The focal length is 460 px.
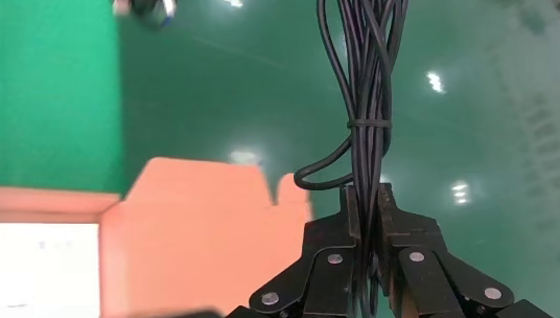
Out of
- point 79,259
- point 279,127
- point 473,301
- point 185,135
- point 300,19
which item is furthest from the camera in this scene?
point 300,19

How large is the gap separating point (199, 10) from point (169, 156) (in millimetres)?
224

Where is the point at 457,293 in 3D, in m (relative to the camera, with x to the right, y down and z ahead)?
(0.040, 0.030, 0.096)

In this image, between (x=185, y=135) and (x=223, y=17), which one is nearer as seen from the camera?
(x=185, y=135)

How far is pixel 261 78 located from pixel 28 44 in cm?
29.1

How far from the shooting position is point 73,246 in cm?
45.8

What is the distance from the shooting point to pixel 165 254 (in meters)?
0.450

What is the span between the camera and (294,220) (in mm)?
549

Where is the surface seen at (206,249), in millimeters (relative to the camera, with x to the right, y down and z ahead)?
(-74, 93, 473)

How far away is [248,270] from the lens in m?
0.492

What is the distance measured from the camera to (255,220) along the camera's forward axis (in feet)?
1.699

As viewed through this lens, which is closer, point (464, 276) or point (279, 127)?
point (464, 276)

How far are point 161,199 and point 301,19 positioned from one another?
0.455 m

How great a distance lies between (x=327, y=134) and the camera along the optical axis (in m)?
0.733

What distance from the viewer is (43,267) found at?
0.439m

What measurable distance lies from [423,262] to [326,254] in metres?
0.025

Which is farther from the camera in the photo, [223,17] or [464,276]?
[223,17]

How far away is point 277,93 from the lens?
696mm

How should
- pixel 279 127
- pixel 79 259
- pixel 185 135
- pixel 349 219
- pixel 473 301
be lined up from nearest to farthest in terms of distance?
pixel 473 301 → pixel 349 219 → pixel 79 259 → pixel 185 135 → pixel 279 127

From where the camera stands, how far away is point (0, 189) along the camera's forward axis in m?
0.400

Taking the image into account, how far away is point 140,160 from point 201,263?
139mm

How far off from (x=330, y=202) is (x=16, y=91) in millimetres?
372

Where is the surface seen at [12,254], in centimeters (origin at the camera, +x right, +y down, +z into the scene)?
(-23.6, 8.6, 42.9)
